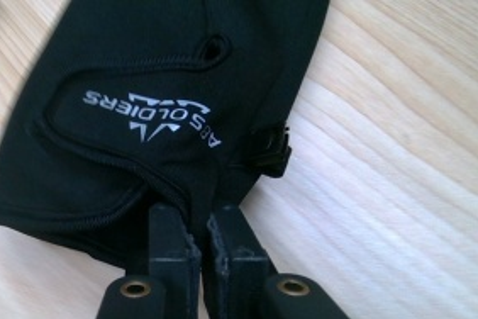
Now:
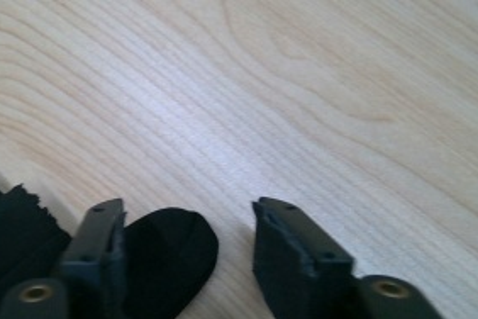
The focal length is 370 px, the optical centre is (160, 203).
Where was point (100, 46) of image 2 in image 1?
out of view
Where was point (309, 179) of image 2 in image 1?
out of view
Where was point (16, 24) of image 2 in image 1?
out of view
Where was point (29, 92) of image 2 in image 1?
out of view
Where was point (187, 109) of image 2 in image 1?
out of view
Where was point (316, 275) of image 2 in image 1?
on the gripper
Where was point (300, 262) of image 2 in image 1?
on the gripper
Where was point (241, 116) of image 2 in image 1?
out of view
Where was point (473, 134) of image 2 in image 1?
out of view
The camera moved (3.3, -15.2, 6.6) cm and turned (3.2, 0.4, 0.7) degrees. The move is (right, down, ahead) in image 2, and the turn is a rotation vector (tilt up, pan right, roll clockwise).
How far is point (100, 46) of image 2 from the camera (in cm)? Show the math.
Match in image 1: out of view, so can't triangulate
Estimated depth ~ 14.1 cm
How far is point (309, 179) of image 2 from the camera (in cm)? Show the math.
Match in image 1: out of view, so can't triangulate
Estimated depth ~ 11.7 cm
